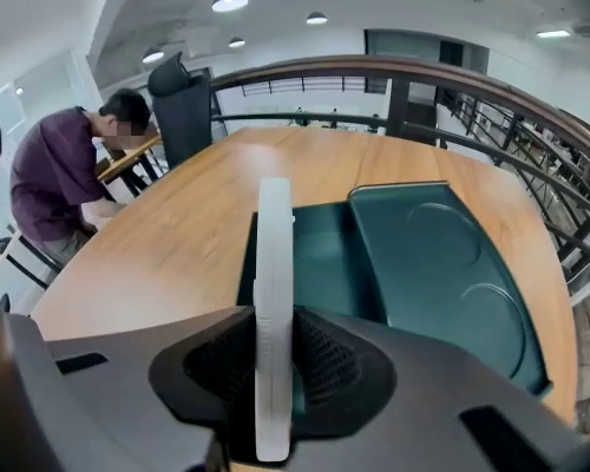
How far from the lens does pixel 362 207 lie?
219 millimetres

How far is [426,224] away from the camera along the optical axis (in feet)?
0.633

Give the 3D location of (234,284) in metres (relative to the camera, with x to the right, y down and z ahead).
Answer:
(-0.086, 0.072, 0.245)

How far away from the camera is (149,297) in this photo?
0.230 meters

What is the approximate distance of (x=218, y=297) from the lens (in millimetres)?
234

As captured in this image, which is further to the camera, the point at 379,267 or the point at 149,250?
the point at 149,250

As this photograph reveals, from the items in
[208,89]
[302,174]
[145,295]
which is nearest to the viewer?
[145,295]

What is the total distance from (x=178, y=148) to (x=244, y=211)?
86.3cm

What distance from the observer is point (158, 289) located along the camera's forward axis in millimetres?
240

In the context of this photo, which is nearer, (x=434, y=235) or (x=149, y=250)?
(x=434, y=235)

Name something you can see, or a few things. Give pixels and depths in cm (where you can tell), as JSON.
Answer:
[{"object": "container", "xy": [325, 257]}, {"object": "remote control", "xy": [274, 305], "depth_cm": 10.1}]

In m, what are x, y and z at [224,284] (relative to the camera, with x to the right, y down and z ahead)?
(-0.101, 0.073, 0.245)

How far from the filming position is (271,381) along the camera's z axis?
9.3 centimetres

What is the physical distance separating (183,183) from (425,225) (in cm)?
53.9

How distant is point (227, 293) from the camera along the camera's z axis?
0.781 feet

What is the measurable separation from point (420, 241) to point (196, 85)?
3.201ft

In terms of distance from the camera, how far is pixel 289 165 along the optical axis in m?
0.428

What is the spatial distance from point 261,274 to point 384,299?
0.371 feet
